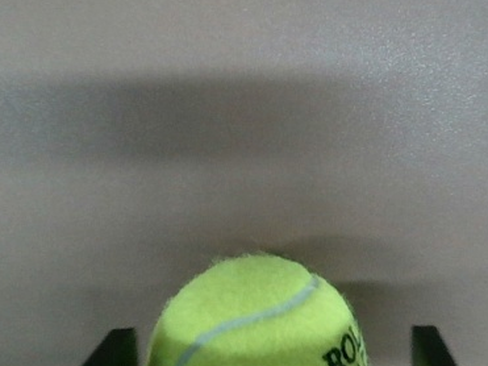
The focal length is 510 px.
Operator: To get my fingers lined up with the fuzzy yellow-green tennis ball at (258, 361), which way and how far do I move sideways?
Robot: left by 0.1 inches
